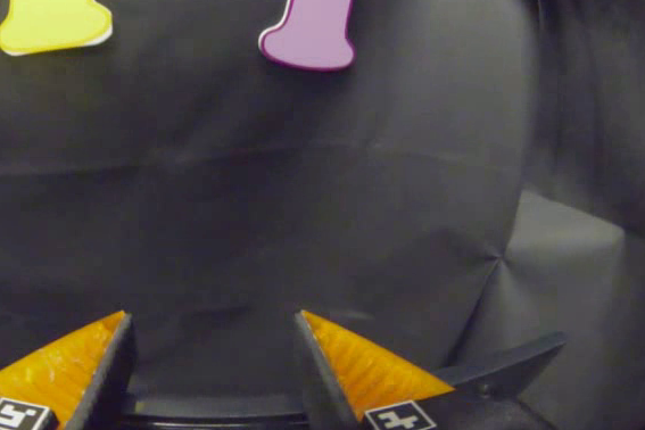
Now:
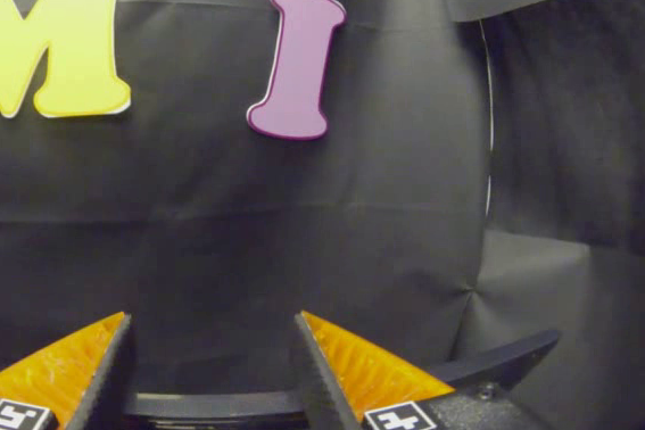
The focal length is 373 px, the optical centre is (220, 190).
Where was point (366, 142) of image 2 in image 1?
[398, 79]
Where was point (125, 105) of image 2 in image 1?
[106, 33]
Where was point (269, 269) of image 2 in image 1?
[279, 218]
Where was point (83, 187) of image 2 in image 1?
[63, 132]
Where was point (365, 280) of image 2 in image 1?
[384, 234]
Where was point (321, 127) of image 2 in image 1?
[347, 58]
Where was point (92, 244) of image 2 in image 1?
[79, 195]
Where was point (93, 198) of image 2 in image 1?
[76, 145]
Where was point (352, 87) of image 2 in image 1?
[383, 16]
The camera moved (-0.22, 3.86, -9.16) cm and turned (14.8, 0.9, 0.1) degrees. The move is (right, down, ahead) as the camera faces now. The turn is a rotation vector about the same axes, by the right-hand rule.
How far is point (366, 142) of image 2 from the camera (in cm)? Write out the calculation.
Same point in image 1: (398, 79)
Lens distortion: too large to triangulate
Depth ≈ 61.0 cm
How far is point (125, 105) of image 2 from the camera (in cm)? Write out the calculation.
Same point in image 1: (106, 33)
Lens distortion: too large to triangulate
Depth ≈ 52.7 cm
